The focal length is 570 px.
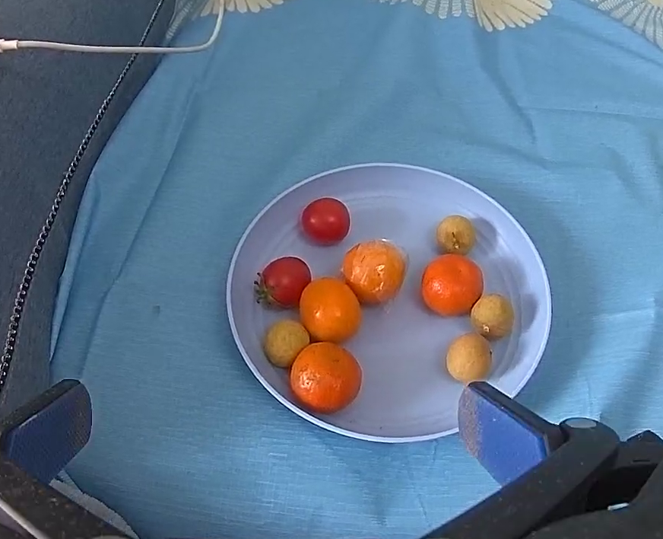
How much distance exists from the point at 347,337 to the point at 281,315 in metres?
0.043

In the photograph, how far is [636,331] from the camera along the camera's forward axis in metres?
0.331

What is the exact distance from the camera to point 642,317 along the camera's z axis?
1.106ft

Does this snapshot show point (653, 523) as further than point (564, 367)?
No

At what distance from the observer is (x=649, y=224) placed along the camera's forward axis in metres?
0.388

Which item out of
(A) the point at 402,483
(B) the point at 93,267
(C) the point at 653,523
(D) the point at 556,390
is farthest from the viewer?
(B) the point at 93,267

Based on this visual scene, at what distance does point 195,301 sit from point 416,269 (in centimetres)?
14.4

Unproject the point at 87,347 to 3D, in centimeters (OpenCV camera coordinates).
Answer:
(-15.5, 5.1, 33.7)

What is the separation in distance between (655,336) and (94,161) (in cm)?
42.9

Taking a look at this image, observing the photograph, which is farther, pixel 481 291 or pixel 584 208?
pixel 584 208

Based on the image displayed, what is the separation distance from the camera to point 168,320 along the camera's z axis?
1.141ft

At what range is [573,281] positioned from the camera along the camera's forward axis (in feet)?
1.194

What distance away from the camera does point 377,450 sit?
29.9cm

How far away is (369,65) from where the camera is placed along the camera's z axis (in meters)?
0.491

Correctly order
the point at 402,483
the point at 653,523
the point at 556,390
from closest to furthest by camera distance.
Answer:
the point at 653,523, the point at 402,483, the point at 556,390

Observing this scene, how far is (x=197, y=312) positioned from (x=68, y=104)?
17.9 centimetres

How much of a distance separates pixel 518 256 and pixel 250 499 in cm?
22.1

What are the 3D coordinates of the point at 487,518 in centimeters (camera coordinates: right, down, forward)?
(2.2, 3.4, 7.0)

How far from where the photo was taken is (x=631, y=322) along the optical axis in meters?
0.337

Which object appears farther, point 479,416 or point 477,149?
point 477,149

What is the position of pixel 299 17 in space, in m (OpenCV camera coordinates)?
(-0.029, -0.260, 0.544)

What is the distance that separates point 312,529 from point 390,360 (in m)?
0.108

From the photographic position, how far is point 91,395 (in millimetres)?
320
